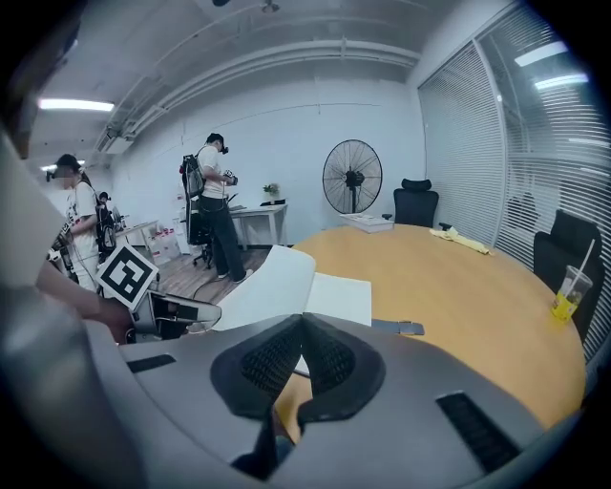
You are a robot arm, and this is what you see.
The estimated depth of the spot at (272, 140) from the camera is 1.78 metres.
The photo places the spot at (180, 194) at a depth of 2.14 metres.
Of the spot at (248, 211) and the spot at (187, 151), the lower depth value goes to the spot at (248, 211).
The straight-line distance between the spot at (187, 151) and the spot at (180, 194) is 0.80 metres.
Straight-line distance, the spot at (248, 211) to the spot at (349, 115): 1.85 metres.
